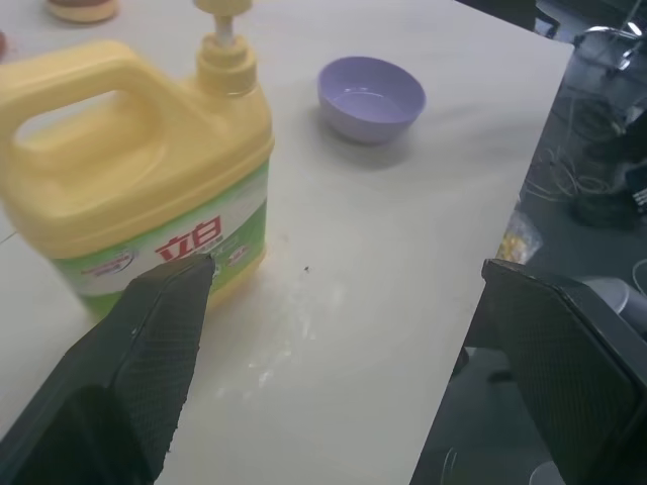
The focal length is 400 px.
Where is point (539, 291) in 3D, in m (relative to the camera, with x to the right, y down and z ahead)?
(0.043, 0.010, 0.079)

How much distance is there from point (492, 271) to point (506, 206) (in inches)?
15.53

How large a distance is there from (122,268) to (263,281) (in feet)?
0.512

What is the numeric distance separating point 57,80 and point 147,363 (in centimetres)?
13.8

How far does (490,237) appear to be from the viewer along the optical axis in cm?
42.5

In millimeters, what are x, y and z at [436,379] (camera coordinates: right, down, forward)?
(93, 112, 327)

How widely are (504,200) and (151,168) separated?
1.312ft

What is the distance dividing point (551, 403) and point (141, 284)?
0.079m

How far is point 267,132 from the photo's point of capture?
218mm

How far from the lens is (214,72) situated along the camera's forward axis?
187 mm

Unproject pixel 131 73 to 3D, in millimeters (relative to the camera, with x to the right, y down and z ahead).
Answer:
(-79, -71, 164)

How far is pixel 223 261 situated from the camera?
0.858 ft

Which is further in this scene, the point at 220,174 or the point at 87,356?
the point at 220,174

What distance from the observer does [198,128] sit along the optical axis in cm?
18.6

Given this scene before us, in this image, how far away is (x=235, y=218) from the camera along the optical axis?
23.8 cm

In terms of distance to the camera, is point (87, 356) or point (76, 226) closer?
point (87, 356)

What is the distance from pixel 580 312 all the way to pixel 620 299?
0.494m

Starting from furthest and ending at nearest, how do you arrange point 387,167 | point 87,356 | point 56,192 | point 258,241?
1. point 387,167
2. point 258,241
3. point 56,192
4. point 87,356

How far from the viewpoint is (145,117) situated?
0.173 meters

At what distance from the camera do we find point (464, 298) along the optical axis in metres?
0.376

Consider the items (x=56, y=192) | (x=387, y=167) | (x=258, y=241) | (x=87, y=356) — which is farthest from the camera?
(x=387, y=167)

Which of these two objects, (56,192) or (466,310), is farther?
(466,310)

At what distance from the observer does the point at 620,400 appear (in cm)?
5.8
